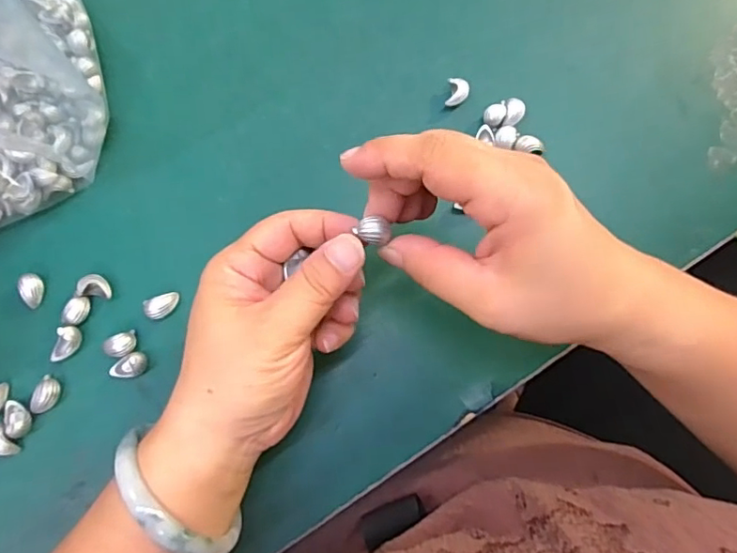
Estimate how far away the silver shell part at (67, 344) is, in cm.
29.8
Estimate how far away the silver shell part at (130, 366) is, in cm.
29.5
